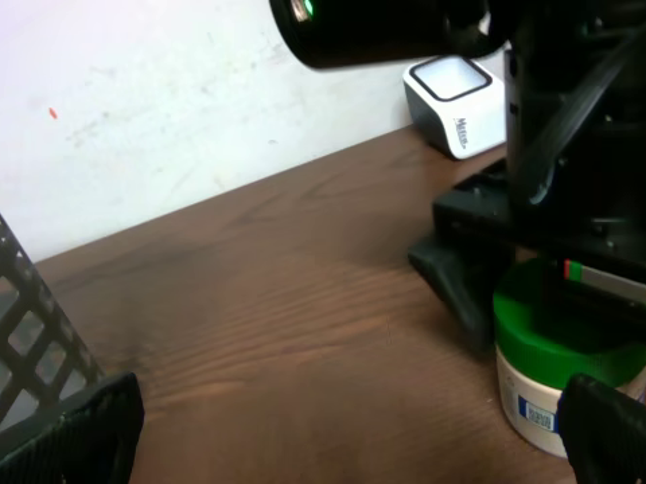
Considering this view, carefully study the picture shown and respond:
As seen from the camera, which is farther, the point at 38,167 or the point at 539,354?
the point at 38,167

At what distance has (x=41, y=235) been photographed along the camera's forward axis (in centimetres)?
59.4

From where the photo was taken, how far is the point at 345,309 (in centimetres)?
35.1

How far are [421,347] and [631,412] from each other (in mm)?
232

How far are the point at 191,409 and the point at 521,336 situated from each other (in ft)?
0.784

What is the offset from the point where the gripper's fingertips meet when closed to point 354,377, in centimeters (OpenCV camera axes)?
(1.8, 5.8, 20.0)

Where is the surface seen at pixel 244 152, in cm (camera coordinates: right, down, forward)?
(-10.4, -12.0, 59.0)

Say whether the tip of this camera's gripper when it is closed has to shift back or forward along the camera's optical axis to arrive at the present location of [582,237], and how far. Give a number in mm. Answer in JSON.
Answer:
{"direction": "forward", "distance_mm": 37}

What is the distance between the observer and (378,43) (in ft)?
0.434

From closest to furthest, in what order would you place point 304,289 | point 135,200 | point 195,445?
point 195,445 → point 304,289 → point 135,200

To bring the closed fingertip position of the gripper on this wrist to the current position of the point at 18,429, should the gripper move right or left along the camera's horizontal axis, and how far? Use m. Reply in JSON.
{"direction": "left", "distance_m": 0.052}

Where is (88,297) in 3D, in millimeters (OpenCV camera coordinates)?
(-258, 61, 492)

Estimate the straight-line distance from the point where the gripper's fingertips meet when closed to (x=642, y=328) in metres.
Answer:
0.092

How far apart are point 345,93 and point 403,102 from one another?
0.274 ft

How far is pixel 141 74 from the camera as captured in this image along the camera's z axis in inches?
20.56

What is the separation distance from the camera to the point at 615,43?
10.7 cm

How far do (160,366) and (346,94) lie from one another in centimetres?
40.0

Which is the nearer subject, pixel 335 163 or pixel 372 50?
pixel 372 50

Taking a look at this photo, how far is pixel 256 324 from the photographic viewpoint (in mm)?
371

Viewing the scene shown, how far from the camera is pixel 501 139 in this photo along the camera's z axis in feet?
1.585

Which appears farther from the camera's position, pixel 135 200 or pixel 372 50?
pixel 135 200

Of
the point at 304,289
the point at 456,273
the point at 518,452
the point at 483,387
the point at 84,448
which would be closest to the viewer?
the point at 84,448

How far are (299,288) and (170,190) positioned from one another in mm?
296

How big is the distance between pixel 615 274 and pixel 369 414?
0.604 ft

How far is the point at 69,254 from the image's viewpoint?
1.977 feet

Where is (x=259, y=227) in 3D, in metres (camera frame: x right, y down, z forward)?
(-0.072, -0.016, 0.505)

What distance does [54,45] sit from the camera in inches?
19.41
